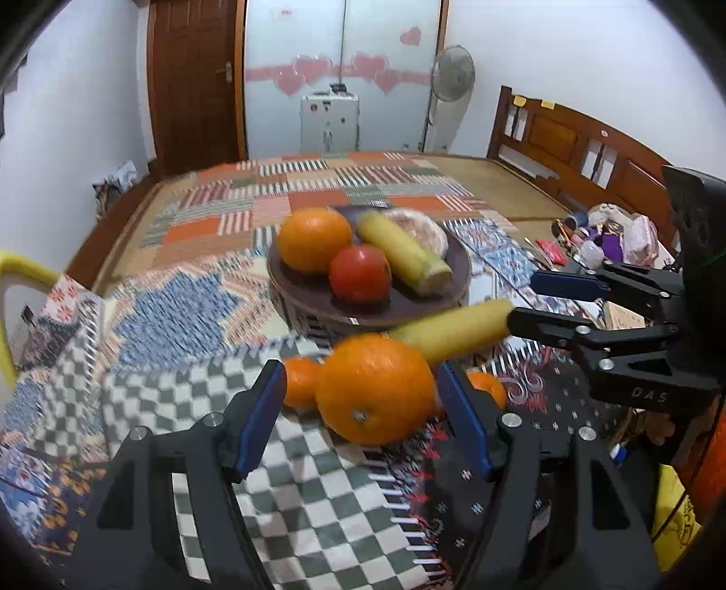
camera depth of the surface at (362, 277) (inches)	8
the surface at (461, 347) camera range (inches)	7
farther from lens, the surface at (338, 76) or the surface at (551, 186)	surface at (338, 76)
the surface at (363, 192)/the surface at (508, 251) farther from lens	surface at (363, 192)
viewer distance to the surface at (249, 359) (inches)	8
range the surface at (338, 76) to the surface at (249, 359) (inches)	83
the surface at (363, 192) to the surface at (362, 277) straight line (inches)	30
